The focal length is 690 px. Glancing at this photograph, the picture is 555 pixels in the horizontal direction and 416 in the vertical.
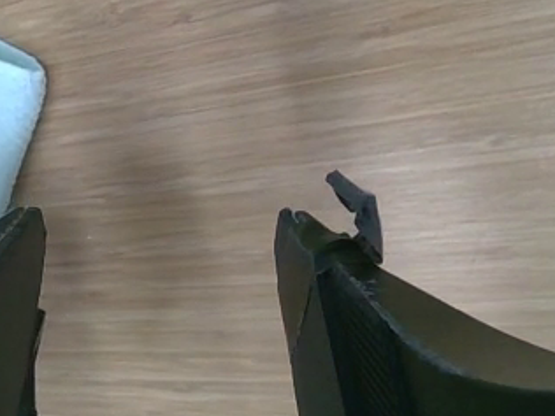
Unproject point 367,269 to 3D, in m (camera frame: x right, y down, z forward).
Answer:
(0.014, 0.010, 0.115)

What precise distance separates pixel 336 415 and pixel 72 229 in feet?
0.877

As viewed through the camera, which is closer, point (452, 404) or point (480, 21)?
point (452, 404)

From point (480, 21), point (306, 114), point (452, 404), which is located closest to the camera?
point (452, 404)

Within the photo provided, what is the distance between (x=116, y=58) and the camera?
312 millimetres

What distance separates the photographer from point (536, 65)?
0.883ft

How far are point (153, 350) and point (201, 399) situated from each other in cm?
3.4

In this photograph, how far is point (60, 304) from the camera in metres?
0.364

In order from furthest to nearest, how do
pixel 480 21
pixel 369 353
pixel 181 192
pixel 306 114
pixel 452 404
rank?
pixel 181 192, pixel 306 114, pixel 480 21, pixel 369 353, pixel 452 404

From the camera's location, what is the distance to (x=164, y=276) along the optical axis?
34.1cm

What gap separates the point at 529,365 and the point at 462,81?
0.216 m

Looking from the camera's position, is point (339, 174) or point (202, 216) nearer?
point (339, 174)

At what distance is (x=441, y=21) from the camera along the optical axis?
27.2cm

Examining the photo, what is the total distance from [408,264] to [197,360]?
0.385 feet

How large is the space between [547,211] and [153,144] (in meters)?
0.168

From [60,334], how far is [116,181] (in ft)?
0.324

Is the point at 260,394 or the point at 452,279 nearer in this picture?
the point at 452,279

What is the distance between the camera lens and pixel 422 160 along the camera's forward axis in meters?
0.291

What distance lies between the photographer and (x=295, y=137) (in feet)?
0.990

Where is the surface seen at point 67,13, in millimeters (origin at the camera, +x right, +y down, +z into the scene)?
(-100, -93, 311)

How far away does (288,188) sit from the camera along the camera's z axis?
310mm

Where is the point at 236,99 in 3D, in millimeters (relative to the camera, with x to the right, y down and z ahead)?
(-19, -48, 303)

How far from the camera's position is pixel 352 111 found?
0.292 m
